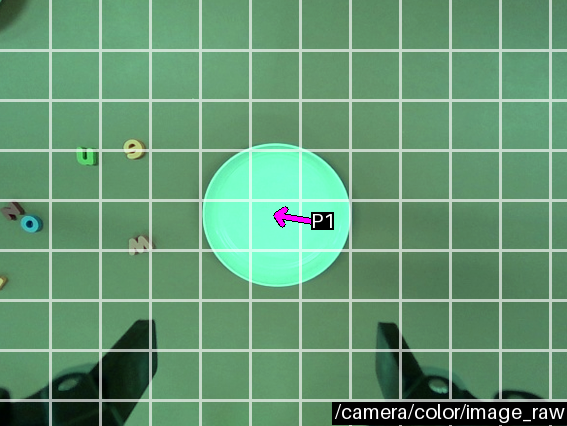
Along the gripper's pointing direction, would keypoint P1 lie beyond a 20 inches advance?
No.
